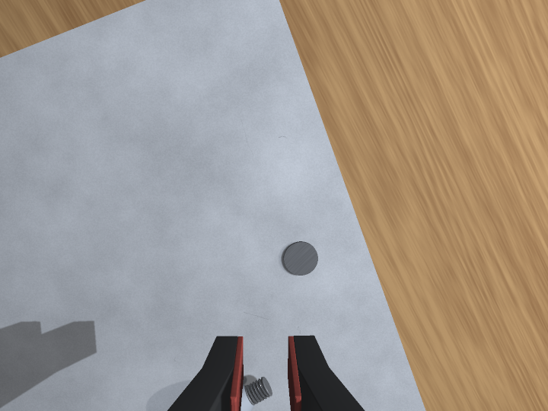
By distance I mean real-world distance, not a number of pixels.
[request] How far is it from the spot at pixel <358, 53> over to the spot at pixel <339, 111>? No need to be exact.
[reply] About 3 cm.
[request] How much distance separates the camera from the coin at pixel <301, 258>? No need to be exact.
[reply] About 26 cm.
[request] distance from camera to the spot at pixel <386, 325>? No need to be exact.
[reply] About 27 cm.
[request] Distance of the spot at pixel <358, 53> from the lens? No need to be exact.
[reply] About 25 cm.
[request] how far is the coin at pixel <301, 258> from the spot at pixel <170, 308> in real life
No need to be exact.
[reply] About 8 cm.
